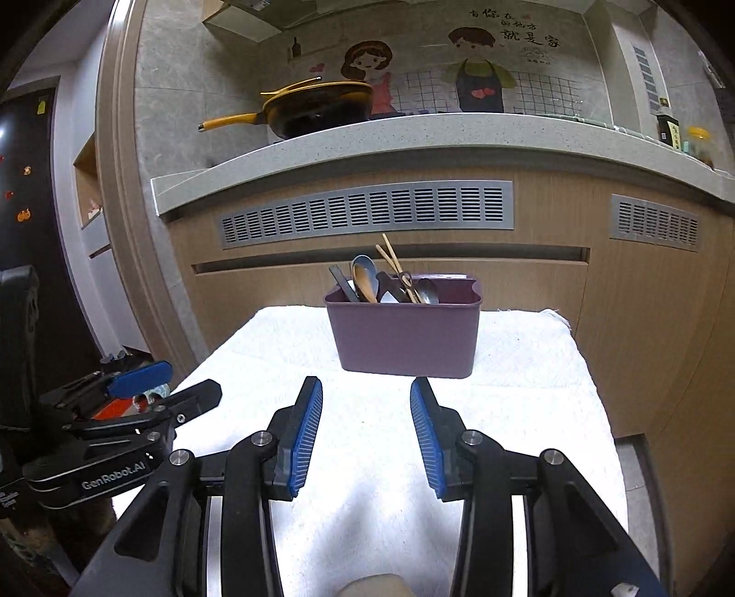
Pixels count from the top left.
Pick the farther one: the surface at x=285, y=428 or the surface at x=174, y=286. -> the surface at x=174, y=286
How far does the camera sit from the surface at x=417, y=334? Round it. -> 32 centimeters
From where the camera stands, is the surface at x=547, y=198 or the surface at x=220, y=273 closer? -> the surface at x=547, y=198
Estimate the distance from the camera to the surface at x=176, y=286. Round it. -> 65 centimeters
What is the depth value of the surface at x=248, y=282? Round it. -> 61 centimeters
how far away is the surface at x=417, y=334 from the surface at x=176, y=286
Round it. -> 67 centimeters
Give me the direct distance from the surface at x=248, y=282 to the surface at x=174, y=286. Round it. -> 26 centimeters
